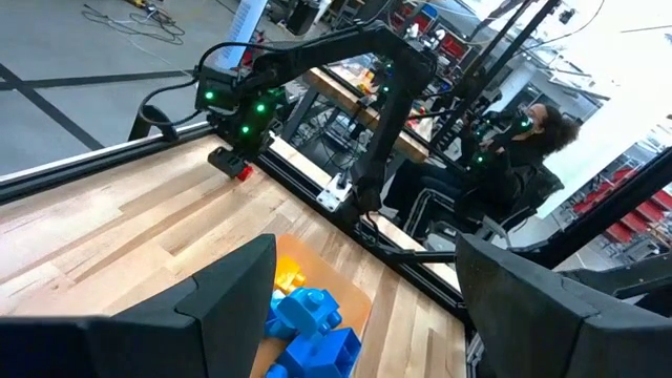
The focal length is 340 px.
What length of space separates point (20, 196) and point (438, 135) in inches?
73.71

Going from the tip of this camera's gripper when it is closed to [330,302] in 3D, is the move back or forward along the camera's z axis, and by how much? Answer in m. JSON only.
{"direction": "forward", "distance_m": 0.410}

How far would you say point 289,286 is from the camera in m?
0.540

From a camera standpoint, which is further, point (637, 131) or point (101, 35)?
point (637, 131)

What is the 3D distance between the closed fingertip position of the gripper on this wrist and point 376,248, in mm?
680

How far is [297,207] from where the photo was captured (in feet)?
2.492

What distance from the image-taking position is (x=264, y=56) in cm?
54.3

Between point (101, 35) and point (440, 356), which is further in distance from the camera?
point (101, 35)

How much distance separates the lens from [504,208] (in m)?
2.023

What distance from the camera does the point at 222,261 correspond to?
83 millimetres

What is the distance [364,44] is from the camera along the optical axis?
548mm

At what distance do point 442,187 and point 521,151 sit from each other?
0.483 m

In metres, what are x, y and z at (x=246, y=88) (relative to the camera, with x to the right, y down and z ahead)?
(-0.152, -0.171, 0.561)

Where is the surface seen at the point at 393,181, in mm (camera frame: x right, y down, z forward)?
(357, -71, 2206)

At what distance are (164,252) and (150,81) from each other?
2.565m

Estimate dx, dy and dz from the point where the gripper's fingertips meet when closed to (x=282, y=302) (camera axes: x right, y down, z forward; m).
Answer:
(-0.087, 0.136, 0.368)

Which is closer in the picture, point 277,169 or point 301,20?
point 277,169

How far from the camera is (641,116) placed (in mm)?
3019

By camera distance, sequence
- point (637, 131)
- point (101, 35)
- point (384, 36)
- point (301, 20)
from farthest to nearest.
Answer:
point (301, 20), point (637, 131), point (101, 35), point (384, 36)

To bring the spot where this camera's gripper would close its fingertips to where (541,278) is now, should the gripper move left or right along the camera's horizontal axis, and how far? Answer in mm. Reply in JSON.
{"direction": "right", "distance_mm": 34}

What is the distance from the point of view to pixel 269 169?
794 millimetres

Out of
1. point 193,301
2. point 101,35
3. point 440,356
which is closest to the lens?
point 193,301

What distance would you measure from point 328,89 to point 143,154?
130.8cm

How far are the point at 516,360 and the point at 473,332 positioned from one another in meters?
0.761

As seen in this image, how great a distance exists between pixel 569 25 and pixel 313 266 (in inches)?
195.60

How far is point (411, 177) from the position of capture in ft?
7.116

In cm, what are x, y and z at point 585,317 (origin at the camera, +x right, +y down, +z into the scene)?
(4.3, 2.2, 5.9)
